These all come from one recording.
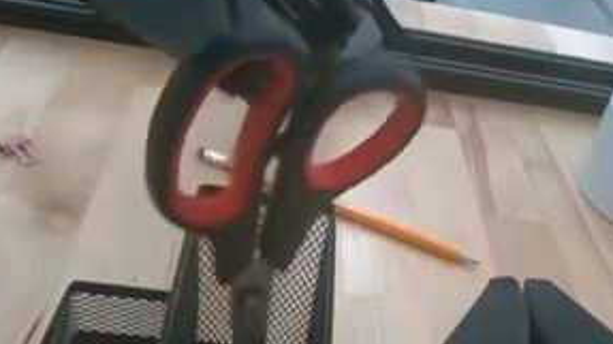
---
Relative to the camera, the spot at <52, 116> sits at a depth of 18.9 inches.
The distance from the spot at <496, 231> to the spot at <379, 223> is 3.2 inches.
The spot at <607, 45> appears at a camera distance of 28.2 inches.
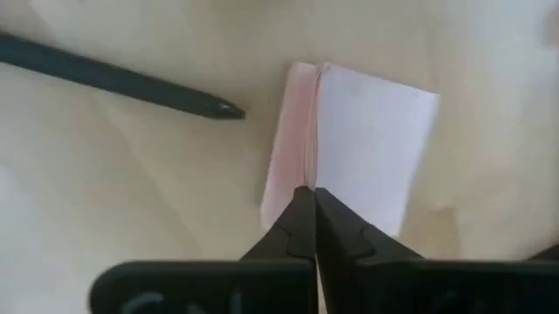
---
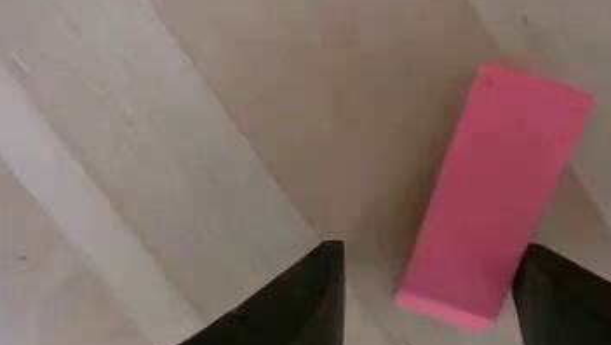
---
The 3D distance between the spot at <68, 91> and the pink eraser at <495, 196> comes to 3.2 inches.
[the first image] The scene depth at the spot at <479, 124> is 21.7 inches.
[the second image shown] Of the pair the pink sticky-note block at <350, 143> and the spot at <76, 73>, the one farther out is the pink sticky-note block at <350, 143>.
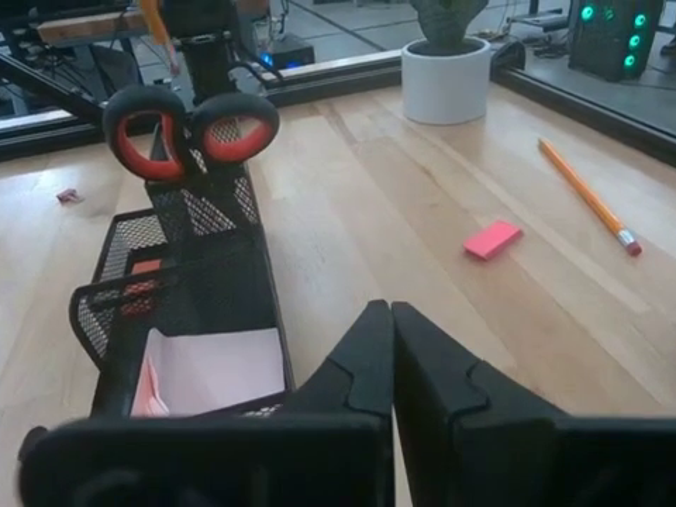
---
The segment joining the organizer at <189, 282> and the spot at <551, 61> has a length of 151.0 inches.
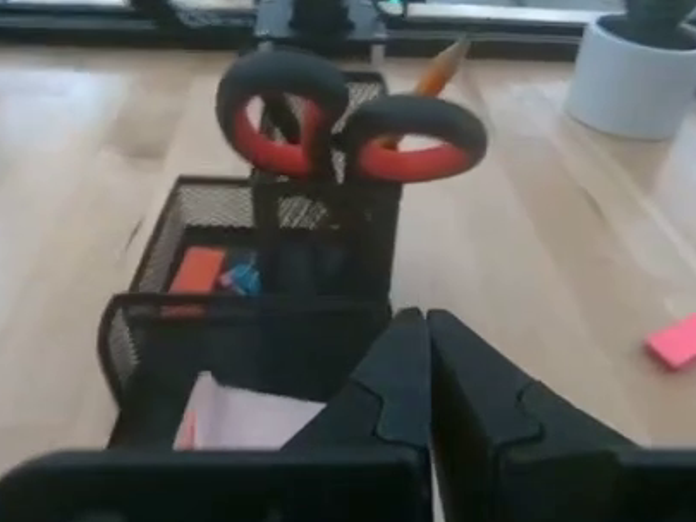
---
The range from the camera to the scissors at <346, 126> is 5.9 inches.
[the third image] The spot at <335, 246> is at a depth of 4.0 inches.
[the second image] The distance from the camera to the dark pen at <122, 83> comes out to 4.3 inches.
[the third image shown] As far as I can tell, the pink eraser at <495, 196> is 3.6 inches from the camera.
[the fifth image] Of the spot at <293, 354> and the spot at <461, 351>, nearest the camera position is the spot at <461, 351>.
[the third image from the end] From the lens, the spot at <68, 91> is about 4.4 inches away.
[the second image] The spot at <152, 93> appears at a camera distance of 4.4 inches.
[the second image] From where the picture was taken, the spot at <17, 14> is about 3.8 inches away.
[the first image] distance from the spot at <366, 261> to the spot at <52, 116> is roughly 8.7 inches
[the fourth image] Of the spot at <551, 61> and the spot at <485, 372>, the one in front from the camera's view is the spot at <485, 372>.
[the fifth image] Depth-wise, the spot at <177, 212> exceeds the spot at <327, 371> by 2.6 inches.
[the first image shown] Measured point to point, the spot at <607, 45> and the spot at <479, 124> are 10.5 inches apart.
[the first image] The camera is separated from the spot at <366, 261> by 16.0 inches.
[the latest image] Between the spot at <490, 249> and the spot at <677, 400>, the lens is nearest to the spot at <677, 400>.
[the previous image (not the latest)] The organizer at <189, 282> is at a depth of 10.1 inches.
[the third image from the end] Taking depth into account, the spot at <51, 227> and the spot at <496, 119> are 3.5 inches apart.
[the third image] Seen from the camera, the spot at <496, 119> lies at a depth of 3.5 inches.
